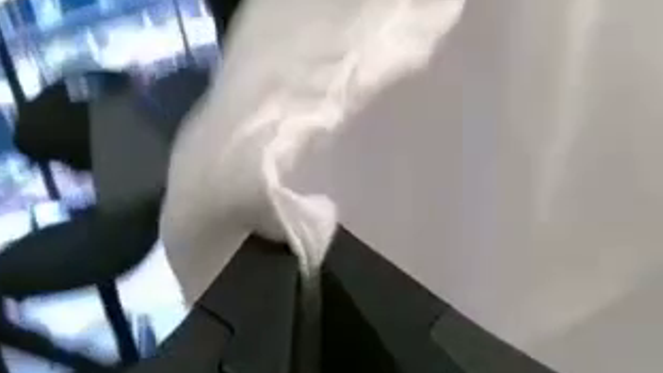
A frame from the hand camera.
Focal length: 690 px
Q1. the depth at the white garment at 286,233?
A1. 9.6 cm from the camera.

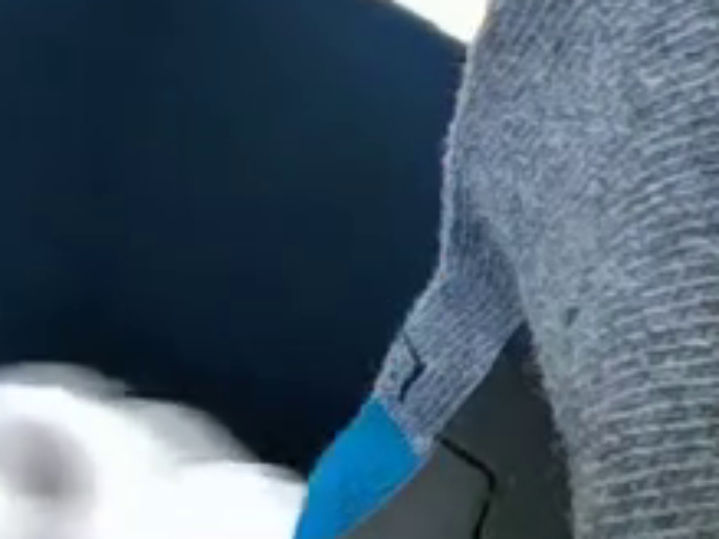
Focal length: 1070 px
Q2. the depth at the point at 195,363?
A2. 49.3 cm from the camera.

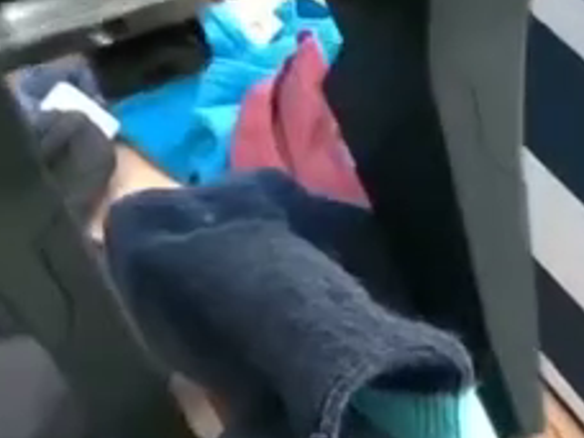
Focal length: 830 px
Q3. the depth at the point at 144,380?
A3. 10.2 cm from the camera.

